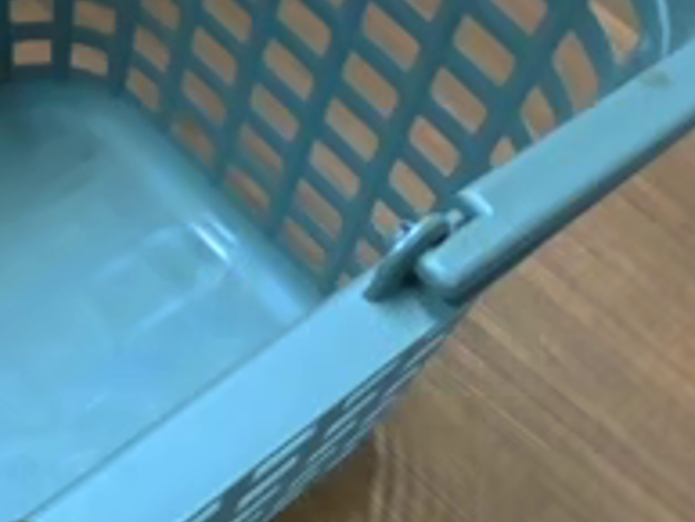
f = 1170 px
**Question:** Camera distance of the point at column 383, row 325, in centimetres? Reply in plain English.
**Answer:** The camera is separated from the point at column 383, row 325 by 21.7 centimetres.

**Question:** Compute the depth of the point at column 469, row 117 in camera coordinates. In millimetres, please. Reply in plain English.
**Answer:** The camera is separated from the point at column 469, row 117 by 455 millimetres.

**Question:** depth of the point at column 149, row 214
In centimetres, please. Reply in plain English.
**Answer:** Along the camera's viewing axis, the point at column 149, row 214 is 52.6 centimetres out.

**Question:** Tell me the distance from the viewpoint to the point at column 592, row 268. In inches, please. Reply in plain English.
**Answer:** The point at column 592, row 268 sits 23.9 inches from the camera.

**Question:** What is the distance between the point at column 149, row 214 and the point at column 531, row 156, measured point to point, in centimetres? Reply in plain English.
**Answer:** Taking depth into account, the point at column 149, row 214 and the point at column 531, row 156 are 31.3 centimetres apart.

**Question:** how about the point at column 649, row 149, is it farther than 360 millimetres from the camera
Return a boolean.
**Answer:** False

